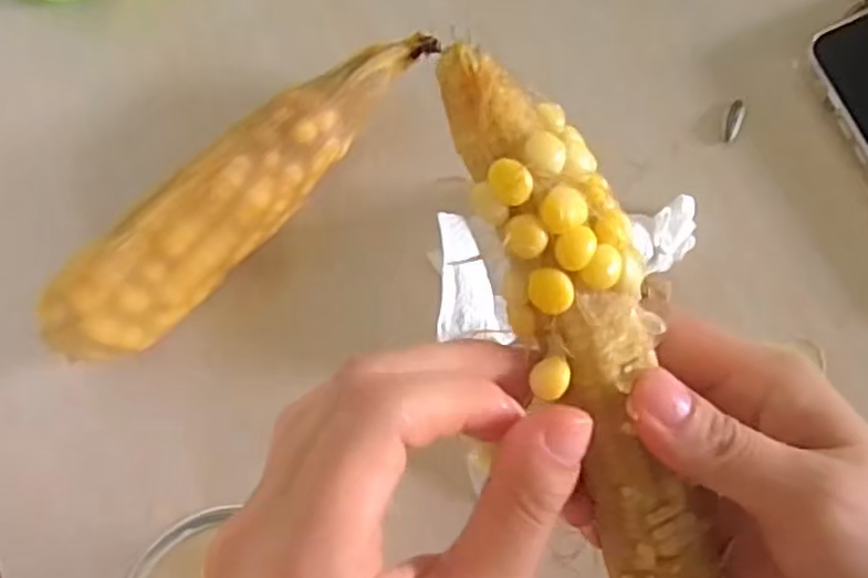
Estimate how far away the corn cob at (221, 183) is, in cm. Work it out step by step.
Opposite edges: (56, 350), (432, 36)
Real size ≈ 21.1 cm
Apparent size = √((432 − 56)² + (350 − 36)²) = 490 px
Focal length ≈ 750 px
Distance = focal length × real size / apparent size = 750 × 21.1 / 490 = 32.3 cm
